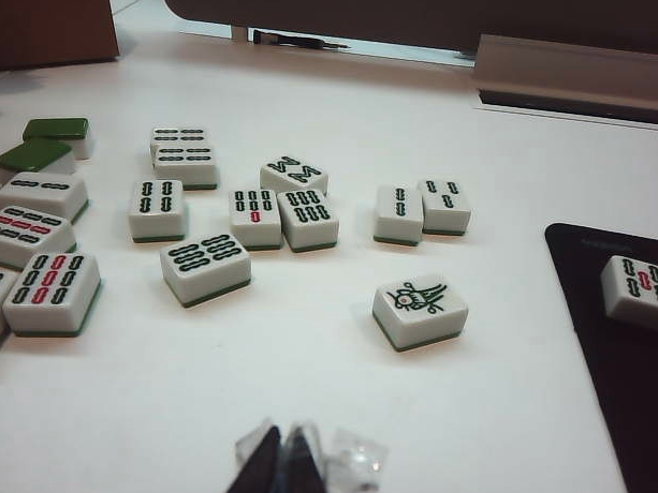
Q1. For this image, determine the depth of the point at 616,317. Tell me briefly.
A1. 289 mm from the camera.

Q2. what depth is the tile @ 637,290 at
Tell me briefly.
A2. 284 mm or so.

Q3. Guess how far the point at 616,357 is from the lens. Answer in a sentence.
A3. The point at 616,357 sits about 271 mm away.

